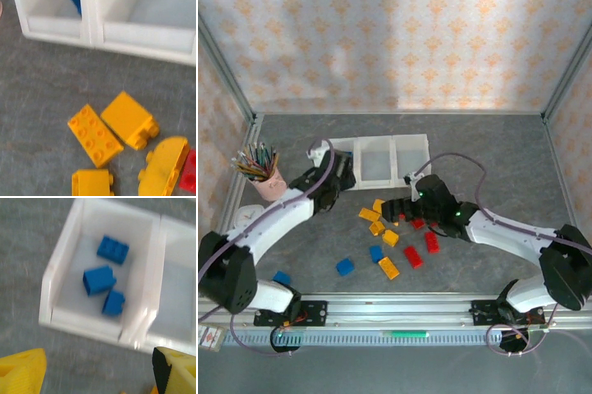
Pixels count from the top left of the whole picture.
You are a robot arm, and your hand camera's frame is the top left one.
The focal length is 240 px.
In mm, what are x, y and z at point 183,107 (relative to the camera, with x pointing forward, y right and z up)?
(221, 80, -9)

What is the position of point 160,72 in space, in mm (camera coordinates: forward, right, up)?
(246, 64, 26)

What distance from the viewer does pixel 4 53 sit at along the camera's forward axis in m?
0.381

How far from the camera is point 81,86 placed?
285mm

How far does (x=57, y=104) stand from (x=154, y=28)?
144 millimetres

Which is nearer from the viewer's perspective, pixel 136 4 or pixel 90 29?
pixel 90 29

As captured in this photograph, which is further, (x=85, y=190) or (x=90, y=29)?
(x=90, y=29)

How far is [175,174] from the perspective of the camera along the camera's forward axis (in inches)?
7.64

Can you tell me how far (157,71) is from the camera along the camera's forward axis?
0.247m

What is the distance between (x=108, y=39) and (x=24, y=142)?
0.526 feet

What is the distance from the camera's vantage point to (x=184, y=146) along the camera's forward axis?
0.600 feet

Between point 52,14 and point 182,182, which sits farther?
point 52,14

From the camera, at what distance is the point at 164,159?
17.9 centimetres

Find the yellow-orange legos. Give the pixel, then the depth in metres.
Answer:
(95, 135), 0.239 metres

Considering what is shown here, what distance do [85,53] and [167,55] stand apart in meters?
0.121

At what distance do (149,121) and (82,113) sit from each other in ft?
0.265

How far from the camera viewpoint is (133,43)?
9.10 inches

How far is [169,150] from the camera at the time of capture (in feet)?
0.591
